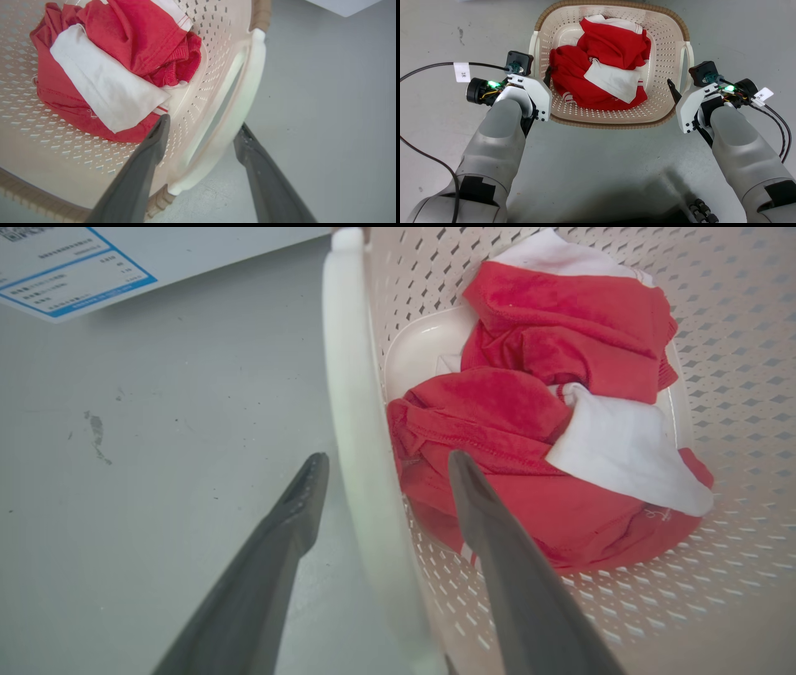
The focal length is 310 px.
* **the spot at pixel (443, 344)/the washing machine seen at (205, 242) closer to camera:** the washing machine seen at (205, 242)
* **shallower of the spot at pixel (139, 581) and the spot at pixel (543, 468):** the spot at pixel (543, 468)
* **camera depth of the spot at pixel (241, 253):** 20.1 cm
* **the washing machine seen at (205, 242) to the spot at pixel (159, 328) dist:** 10.2 cm
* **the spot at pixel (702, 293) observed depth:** 21.8 cm
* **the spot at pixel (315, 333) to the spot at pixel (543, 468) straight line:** 19.7 cm
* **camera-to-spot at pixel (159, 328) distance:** 24.2 cm
